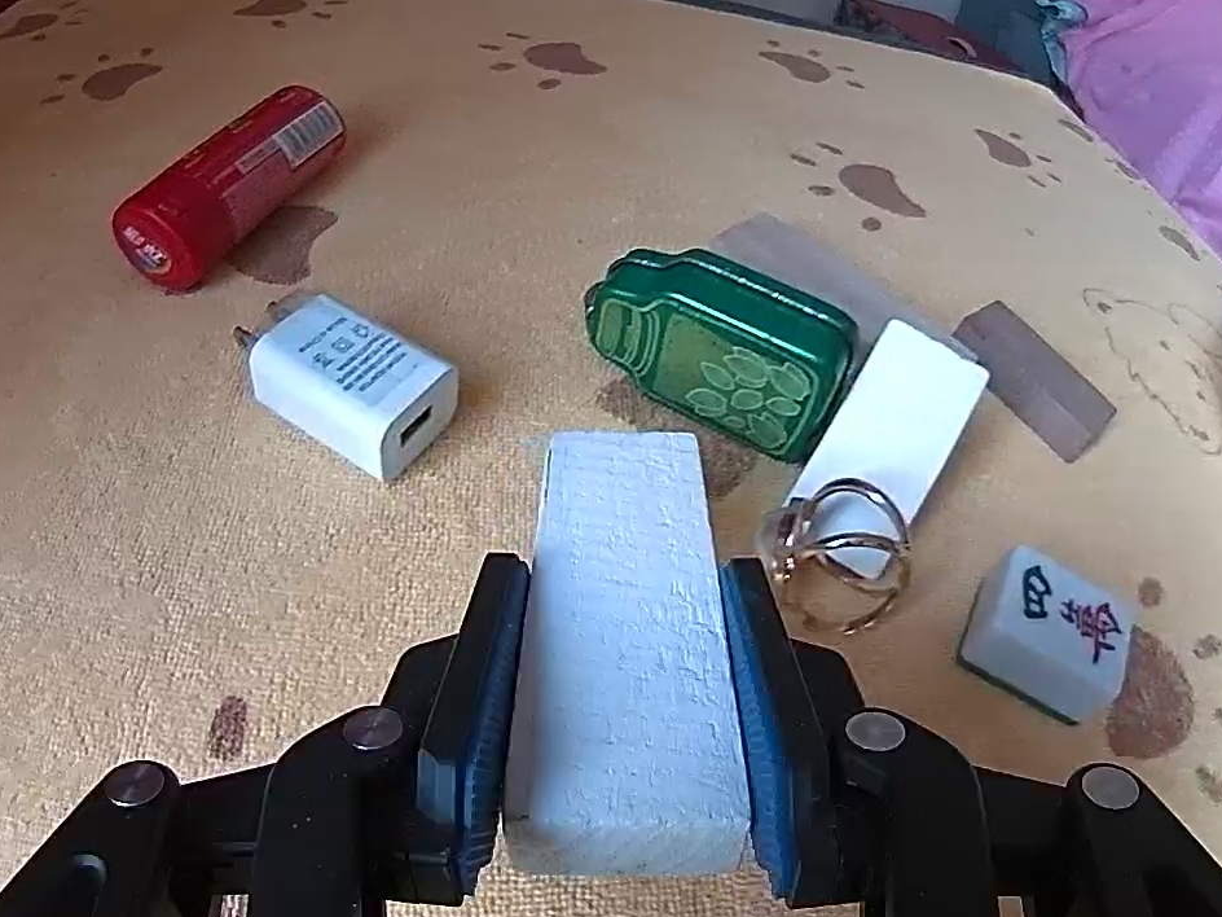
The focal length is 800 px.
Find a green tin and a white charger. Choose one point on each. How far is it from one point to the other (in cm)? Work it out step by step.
Green tin: at (713, 337), depth ≈ 19.0 cm
White charger: at (360, 389), depth ≈ 17.3 cm
Offset in the image plane ≈ 8.2 cm
Depth offset = 19.0 − 17.3 = 1.7 cm
Distance = √(offset in the image plane² + depth offset²) = √(8.2² + 1.7²) = 8.4 cm
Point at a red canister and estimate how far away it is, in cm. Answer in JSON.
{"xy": [174, 226], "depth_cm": 19.8}
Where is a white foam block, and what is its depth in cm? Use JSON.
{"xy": [627, 758], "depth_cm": 8.9}
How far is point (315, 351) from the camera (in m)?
0.177
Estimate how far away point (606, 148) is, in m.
0.316
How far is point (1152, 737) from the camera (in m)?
0.157
